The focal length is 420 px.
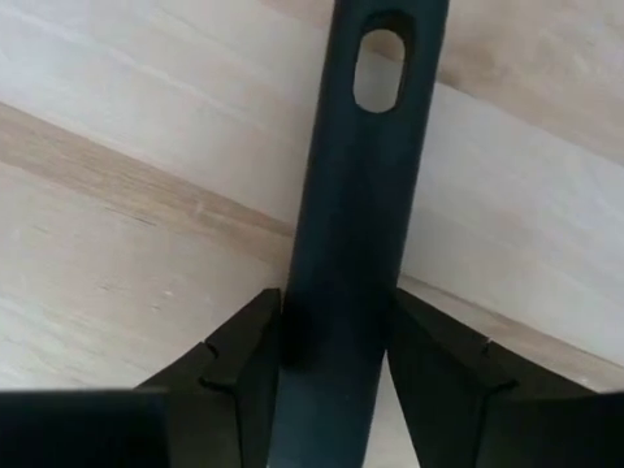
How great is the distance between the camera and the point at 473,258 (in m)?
0.110

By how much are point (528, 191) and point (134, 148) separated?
9.9 cm

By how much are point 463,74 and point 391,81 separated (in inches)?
0.67

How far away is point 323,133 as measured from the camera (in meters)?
0.087

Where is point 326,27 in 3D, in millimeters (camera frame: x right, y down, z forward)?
(3, -48, 99)

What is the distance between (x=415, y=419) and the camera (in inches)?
3.32

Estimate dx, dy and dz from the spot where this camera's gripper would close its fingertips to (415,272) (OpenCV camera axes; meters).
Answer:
(0.021, -0.010, 0.001)

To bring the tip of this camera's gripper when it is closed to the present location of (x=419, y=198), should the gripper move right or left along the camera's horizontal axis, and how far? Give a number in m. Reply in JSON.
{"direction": "right", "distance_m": 0.021}

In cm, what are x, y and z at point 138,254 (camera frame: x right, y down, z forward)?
(-4.6, 0.5, 10.9)

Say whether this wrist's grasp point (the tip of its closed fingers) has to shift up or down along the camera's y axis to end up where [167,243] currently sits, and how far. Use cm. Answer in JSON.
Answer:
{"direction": "up", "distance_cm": 1.8}

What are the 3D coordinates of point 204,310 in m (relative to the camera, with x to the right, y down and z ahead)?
(-0.029, 0.020, 0.112)

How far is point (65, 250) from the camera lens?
4.28 inches

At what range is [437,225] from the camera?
0.108 metres

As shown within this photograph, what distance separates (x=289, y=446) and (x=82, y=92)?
0.099 m

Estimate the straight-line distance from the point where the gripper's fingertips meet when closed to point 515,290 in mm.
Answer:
48

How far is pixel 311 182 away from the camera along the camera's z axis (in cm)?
8.9

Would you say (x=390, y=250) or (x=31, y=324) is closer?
(x=390, y=250)

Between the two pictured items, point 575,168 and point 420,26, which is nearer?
point 420,26

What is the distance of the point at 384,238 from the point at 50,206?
8.5 cm

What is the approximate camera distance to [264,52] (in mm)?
100

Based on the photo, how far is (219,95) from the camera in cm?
10.1

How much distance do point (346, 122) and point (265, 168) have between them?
2.8cm

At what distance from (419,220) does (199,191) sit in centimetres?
5.6

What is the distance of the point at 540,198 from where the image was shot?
0.351 feet
